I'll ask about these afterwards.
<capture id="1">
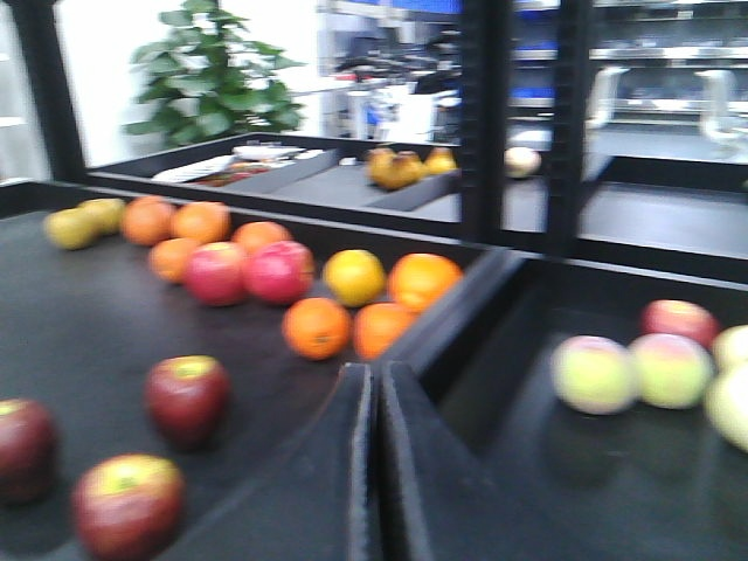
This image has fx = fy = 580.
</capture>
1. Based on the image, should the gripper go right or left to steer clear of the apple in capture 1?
right
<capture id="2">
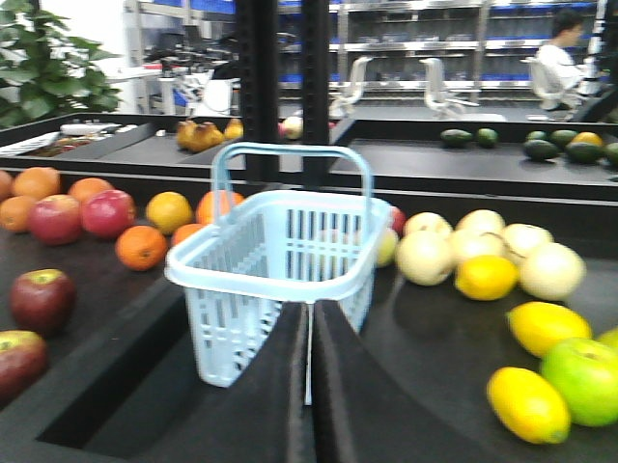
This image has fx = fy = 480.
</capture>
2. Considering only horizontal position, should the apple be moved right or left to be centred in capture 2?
left
